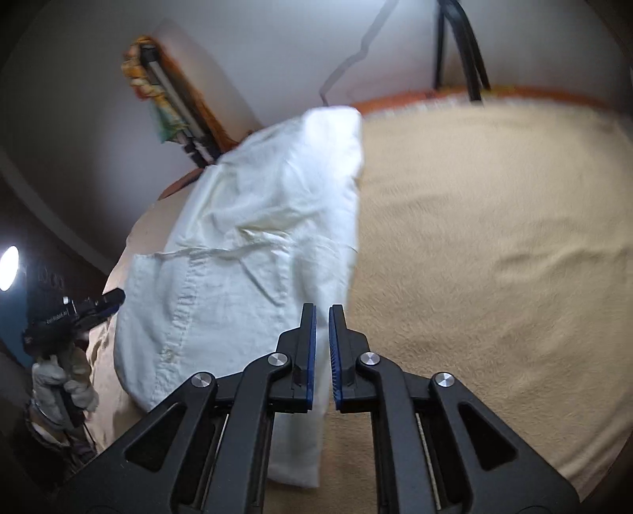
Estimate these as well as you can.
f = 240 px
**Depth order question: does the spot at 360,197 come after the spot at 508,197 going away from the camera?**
yes

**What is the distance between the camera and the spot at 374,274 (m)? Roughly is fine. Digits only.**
0.17

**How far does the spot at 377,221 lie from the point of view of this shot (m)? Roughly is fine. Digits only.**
0.19

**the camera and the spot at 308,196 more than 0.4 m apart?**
no

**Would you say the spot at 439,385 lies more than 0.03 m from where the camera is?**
yes

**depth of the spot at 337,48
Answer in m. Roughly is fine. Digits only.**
0.28

